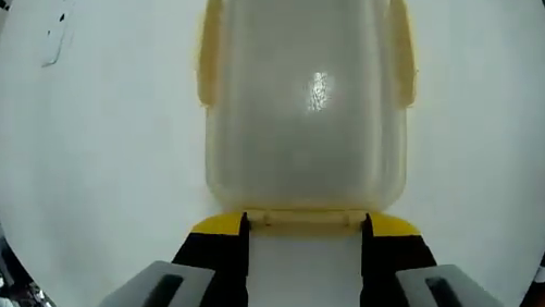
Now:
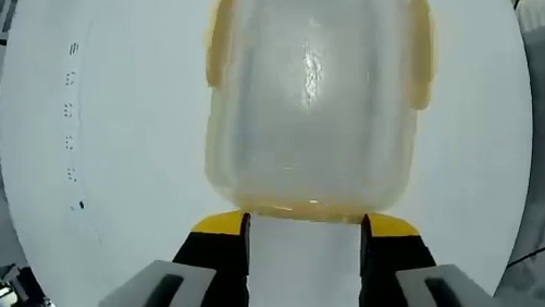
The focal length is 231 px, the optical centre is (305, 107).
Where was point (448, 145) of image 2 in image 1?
out of view
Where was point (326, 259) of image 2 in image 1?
out of view
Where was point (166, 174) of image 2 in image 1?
out of view
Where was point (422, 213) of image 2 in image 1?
out of view
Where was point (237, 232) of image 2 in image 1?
on the gripper
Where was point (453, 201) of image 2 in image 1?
out of view
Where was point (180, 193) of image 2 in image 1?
out of view
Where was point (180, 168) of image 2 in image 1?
out of view
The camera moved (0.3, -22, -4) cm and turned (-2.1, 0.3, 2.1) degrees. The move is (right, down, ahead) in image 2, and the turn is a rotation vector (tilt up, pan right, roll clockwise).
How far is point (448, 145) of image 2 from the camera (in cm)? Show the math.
Same point in image 1: out of view, so can't triangulate
Estimated depth ≈ 18.3 cm
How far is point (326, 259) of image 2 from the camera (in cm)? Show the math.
Same point in image 1: out of view, so can't triangulate
Estimated depth ≈ 17.4 cm
